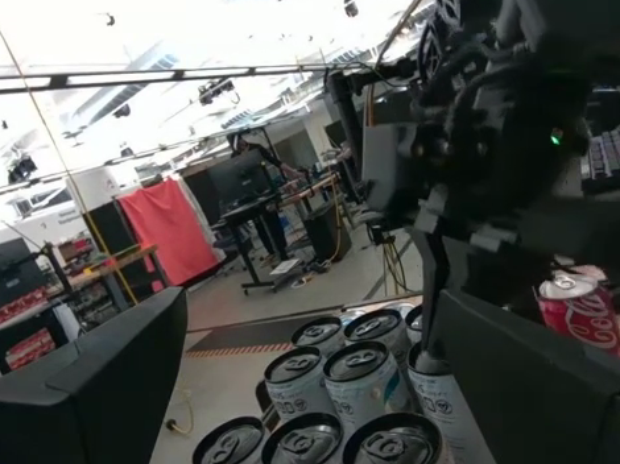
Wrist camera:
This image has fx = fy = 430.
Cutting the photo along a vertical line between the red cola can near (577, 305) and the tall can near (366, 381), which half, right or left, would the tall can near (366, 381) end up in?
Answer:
left
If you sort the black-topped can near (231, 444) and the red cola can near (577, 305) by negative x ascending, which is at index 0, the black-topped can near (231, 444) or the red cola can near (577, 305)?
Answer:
the red cola can
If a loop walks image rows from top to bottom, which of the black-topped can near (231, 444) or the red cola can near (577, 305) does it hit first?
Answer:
the red cola can
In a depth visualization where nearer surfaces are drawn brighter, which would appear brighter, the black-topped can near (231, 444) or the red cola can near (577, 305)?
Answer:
the black-topped can
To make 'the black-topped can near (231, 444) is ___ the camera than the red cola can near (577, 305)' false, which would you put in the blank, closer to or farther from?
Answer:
farther from
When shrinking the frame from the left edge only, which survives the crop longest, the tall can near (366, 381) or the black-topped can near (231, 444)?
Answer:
the tall can
